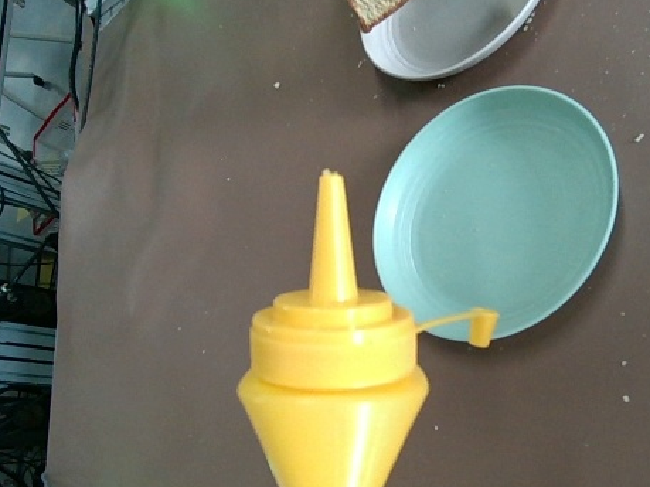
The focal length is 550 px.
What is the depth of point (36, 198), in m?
1.513
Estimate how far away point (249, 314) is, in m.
0.586
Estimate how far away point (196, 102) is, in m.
0.735
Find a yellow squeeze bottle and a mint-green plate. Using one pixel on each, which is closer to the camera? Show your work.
Yellow squeeze bottle: pixel (333, 388), depth ≈ 11.1 cm
Mint-green plate: pixel (496, 210), depth ≈ 42.8 cm
Comparison: 11.1 < 42.8
Closer to the camera: yellow squeeze bottle
